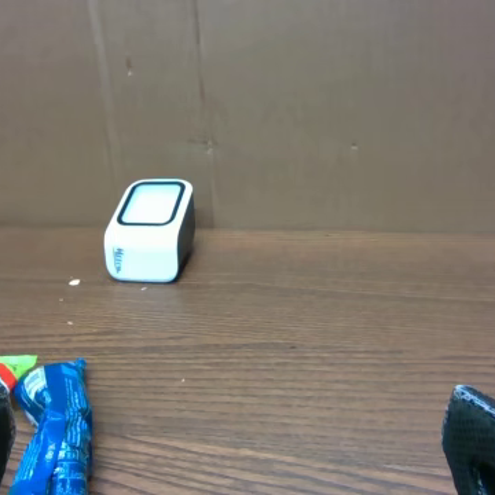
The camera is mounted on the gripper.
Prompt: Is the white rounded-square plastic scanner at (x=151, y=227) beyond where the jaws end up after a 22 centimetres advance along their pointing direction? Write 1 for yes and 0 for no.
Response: 1

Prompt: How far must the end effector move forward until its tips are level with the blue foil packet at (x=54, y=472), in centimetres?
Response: 10

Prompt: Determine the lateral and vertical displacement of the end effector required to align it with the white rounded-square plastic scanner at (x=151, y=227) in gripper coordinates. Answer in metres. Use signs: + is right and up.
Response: [-0.09, -0.12]

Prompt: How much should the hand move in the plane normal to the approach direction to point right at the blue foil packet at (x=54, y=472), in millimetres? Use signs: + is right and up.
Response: [-98, -151]

